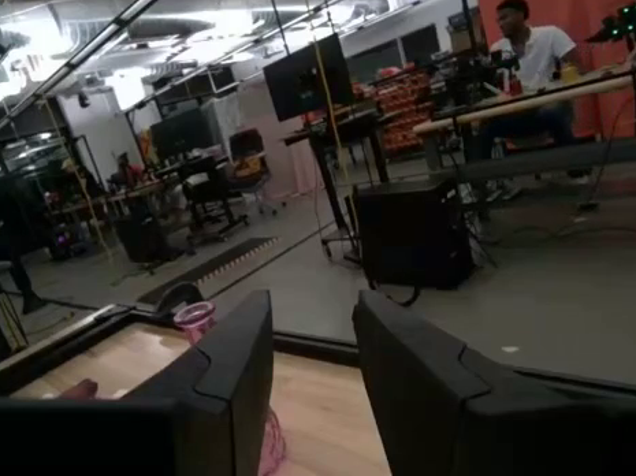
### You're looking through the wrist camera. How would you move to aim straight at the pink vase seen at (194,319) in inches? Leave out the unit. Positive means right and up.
-3, -5

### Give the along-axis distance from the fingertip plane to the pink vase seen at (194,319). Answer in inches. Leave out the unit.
8

